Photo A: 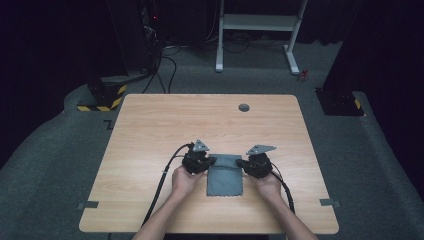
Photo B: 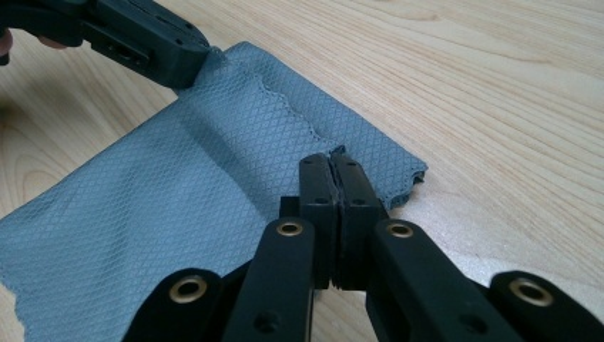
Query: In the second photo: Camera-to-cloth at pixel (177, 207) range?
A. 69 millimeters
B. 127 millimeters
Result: B
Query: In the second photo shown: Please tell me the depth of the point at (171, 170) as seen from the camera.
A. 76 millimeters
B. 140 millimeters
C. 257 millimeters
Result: B
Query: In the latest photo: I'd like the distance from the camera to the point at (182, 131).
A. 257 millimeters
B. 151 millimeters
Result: B
